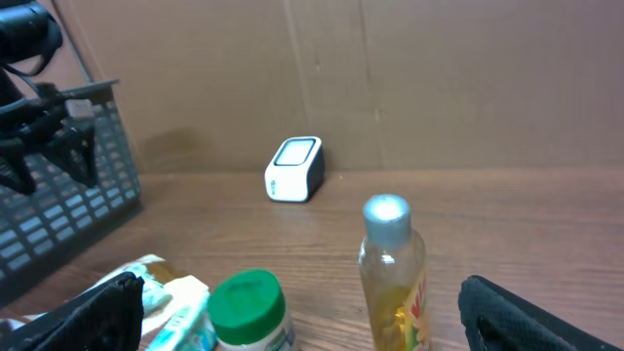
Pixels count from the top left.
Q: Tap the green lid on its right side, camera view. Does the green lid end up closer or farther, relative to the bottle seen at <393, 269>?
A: farther
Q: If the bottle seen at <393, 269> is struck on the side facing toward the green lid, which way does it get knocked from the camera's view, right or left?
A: right
